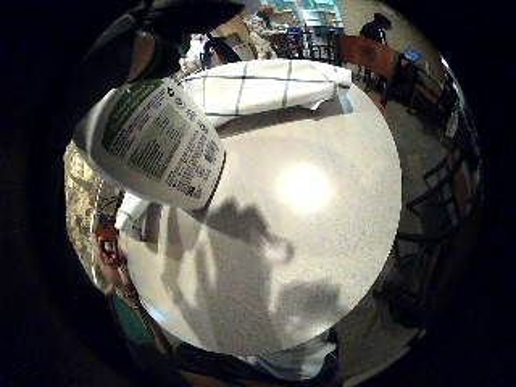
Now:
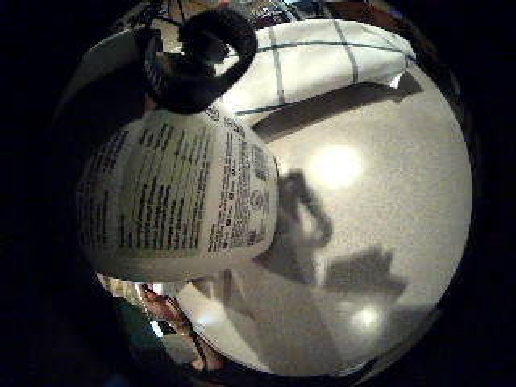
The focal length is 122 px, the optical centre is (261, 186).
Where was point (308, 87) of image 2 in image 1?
[254, 108]
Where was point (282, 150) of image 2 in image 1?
[231, 147]
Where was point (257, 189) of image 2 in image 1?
[202, 164]
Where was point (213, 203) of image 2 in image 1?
[174, 159]
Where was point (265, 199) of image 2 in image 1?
[206, 173]
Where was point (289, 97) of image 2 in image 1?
[241, 112]
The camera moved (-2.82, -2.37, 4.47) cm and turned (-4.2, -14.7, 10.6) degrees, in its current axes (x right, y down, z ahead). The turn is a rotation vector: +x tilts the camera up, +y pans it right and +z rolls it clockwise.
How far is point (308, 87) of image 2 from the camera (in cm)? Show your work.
Same point in image 1: (254, 108)
Lens distortion: too large to triangulate
Estimated depth ≈ 6.7 cm
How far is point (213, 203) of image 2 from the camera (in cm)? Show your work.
Same point in image 1: (174, 159)
Lens distortion: too large to triangulate
Estimated depth ≈ 4.8 cm
